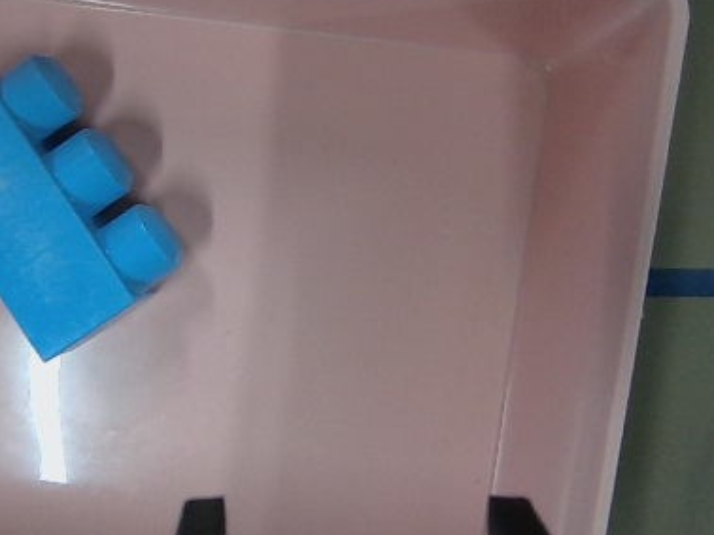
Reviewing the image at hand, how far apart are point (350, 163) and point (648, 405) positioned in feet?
0.462

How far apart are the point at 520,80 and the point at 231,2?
0.349ft

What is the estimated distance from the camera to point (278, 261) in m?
0.322

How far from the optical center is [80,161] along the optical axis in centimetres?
29.2

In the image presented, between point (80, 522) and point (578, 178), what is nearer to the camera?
point (578, 178)

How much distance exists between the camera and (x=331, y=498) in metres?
0.331

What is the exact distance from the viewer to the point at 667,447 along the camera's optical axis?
1.089 feet

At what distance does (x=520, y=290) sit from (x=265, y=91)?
11.7cm

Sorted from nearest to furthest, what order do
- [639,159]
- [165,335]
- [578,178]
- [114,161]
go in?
[639,159] → [578,178] → [114,161] → [165,335]

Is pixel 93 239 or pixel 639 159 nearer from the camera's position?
pixel 639 159

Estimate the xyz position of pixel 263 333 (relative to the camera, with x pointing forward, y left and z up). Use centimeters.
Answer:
(32.5, 3.5, -2.5)

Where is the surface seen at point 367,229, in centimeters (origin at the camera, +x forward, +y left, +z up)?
(32.0, -0.4, 1.4)

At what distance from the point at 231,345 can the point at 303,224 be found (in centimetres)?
5.3

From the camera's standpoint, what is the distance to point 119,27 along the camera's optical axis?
12.25 inches

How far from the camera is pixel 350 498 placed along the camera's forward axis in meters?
0.331

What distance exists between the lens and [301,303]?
1.061ft

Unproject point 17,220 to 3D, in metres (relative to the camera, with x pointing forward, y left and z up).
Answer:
(0.291, 0.116, 0.016)

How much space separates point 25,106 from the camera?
290 mm

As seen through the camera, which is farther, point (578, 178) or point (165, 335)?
point (165, 335)

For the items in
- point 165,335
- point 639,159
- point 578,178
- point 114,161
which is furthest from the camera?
point 165,335

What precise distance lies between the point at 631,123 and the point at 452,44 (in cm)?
9.3

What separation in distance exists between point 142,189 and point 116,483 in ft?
0.366

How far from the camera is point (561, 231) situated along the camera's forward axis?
0.927 feet
